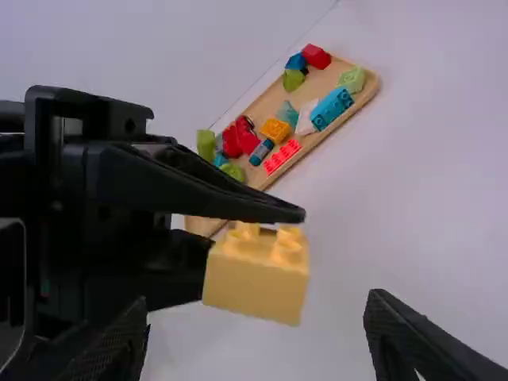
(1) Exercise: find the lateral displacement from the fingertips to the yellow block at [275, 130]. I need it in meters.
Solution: Right: 0.030 m.
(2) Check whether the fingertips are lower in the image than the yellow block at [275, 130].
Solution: Yes.
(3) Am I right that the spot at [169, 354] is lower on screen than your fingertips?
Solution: Yes.
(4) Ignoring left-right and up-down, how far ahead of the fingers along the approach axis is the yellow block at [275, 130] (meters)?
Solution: 0.419 m.
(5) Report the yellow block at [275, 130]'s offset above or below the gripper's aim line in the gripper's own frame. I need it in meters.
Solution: Down: 0.052 m.
